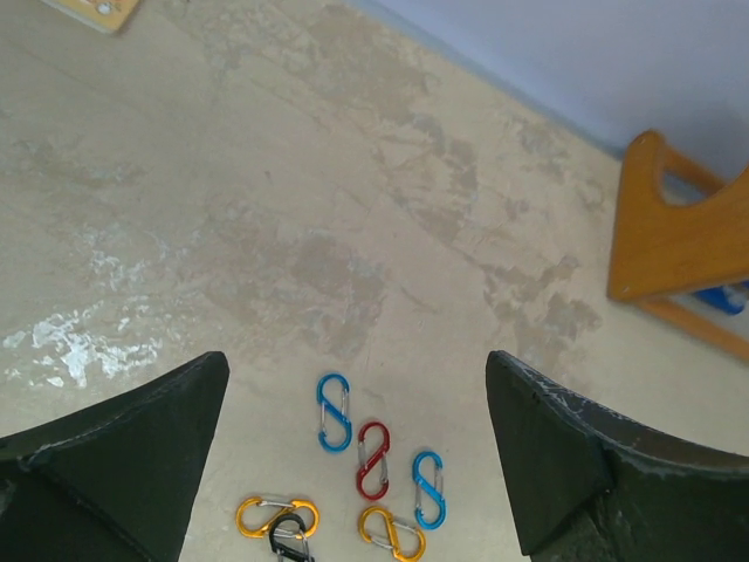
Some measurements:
Measure the gap from the fingertips to the red clip located at (x=365, y=465). Answer: 18.6 cm.
The blue clip located at (x=325, y=404) closer than 40 cm to the fingertips? Write 1 for yes and 0 for no. Answer: 1
